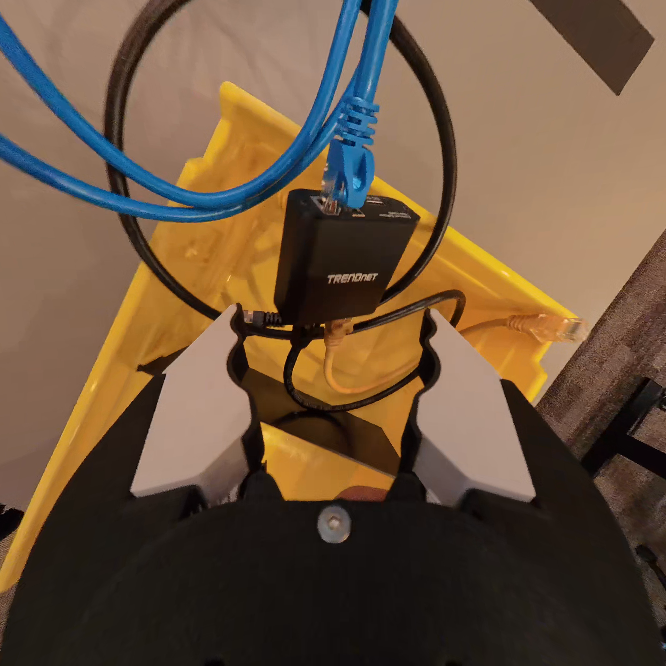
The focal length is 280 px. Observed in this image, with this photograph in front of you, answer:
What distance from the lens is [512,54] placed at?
21.6 centimetres

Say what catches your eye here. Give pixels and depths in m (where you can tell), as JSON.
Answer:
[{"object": "short yellow cord", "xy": [329, 361]}, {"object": "black cord", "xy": [361, 404]}, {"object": "yellow bin", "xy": [173, 324], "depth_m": 0.173}, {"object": "blue cord", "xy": [351, 158]}, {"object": "switch", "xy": [342, 259], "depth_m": 0.107}]

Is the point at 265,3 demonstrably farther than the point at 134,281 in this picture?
Yes

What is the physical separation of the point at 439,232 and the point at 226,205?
0.305 feet

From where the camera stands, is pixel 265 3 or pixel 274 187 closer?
pixel 274 187

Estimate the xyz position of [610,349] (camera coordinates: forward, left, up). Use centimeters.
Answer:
(109.4, -108.6, -6.6)

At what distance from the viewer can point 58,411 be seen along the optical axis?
23.2cm

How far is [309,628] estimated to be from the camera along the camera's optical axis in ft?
0.128

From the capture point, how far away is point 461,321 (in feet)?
0.742

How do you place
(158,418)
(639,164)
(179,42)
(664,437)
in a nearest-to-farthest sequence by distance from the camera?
(158,418) < (179,42) < (639,164) < (664,437)

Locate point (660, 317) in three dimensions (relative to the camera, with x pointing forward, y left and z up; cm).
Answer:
(109.2, -128.0, 6.2)

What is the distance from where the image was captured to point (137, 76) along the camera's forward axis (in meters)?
0.192

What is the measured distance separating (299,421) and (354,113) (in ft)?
0.575

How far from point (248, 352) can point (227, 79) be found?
201mm

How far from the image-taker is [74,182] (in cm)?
8.7

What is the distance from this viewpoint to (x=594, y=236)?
0.255 metres

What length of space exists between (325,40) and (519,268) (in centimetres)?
23.7

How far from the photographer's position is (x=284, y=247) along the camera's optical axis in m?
0.109
